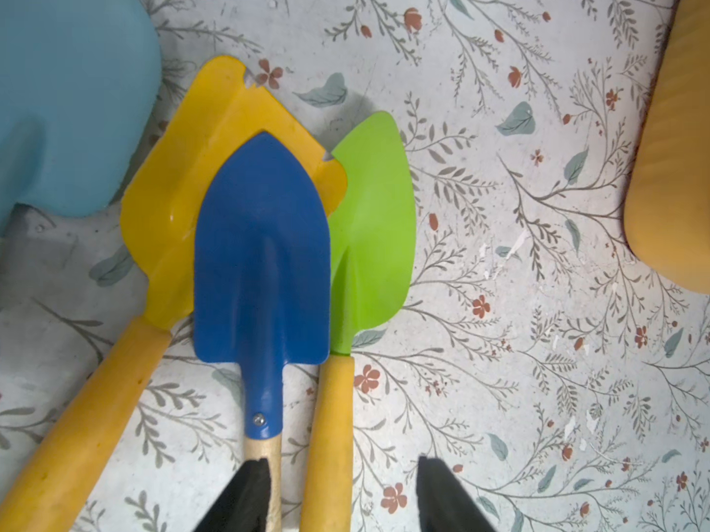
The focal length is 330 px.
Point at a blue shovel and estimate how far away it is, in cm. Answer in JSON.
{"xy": [262, 229], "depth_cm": 13.5}
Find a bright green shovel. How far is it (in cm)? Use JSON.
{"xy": [373, 233], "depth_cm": 16.4}
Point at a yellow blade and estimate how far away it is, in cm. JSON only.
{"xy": [229, 109], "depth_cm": 12.6}
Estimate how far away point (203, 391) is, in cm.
15.3
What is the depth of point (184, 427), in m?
0.15
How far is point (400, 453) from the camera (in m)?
0.20
